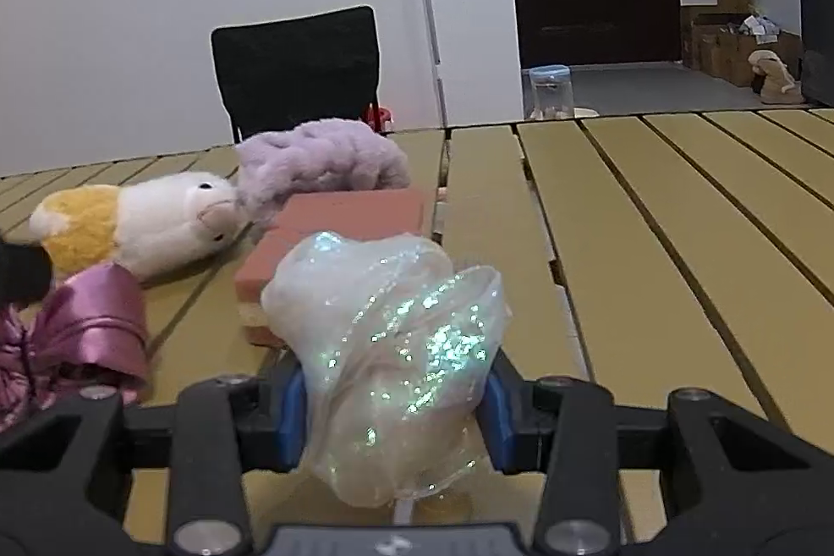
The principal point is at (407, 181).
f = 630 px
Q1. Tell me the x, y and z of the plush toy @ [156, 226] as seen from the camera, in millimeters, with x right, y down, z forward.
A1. [-124, 11, 307]

